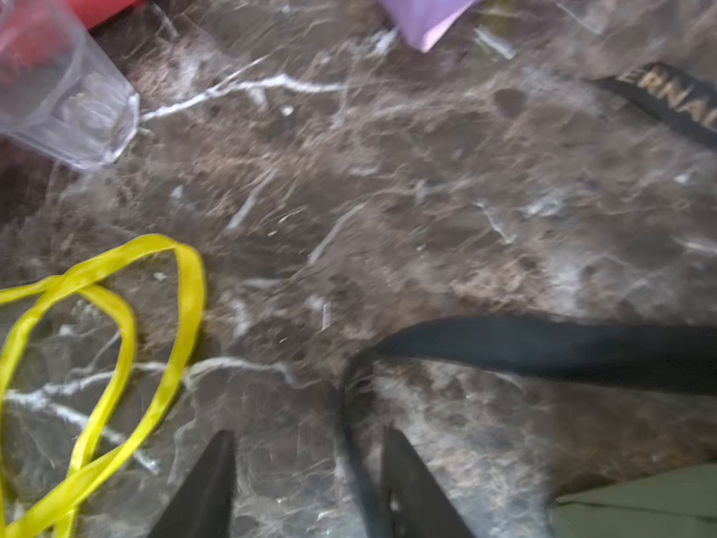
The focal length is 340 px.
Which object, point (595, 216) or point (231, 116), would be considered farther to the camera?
point (231, 116)

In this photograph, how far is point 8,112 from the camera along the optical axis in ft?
0.474

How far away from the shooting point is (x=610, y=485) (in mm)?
153

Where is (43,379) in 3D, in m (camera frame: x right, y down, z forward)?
(-0.191, 0.063, 0.179)

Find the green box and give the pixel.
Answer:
(690, 511)

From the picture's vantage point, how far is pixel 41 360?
182 millimetres

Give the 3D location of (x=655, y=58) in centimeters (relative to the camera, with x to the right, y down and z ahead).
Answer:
(14.1, -9.6, 18.6)

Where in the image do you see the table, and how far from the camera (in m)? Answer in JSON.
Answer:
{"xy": [402, 191], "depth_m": 0.184}

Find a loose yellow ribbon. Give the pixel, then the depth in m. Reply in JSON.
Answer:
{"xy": [8, 368], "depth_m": 0.178}

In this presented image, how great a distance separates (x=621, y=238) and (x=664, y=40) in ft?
0.322

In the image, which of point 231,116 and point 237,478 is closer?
point 237,478

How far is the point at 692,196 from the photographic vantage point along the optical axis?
17.2 cm

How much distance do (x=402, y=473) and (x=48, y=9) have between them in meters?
0.235

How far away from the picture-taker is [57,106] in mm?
157

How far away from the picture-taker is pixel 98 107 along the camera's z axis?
0.178 meters

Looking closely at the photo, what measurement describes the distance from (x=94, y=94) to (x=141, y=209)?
66 mm

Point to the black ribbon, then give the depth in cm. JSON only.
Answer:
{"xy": [586, 355], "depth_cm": 16.2}

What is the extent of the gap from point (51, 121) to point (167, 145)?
61mm

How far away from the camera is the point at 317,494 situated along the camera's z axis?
0.159 metres

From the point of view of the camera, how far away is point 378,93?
0.196 metres

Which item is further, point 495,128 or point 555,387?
point 495,128
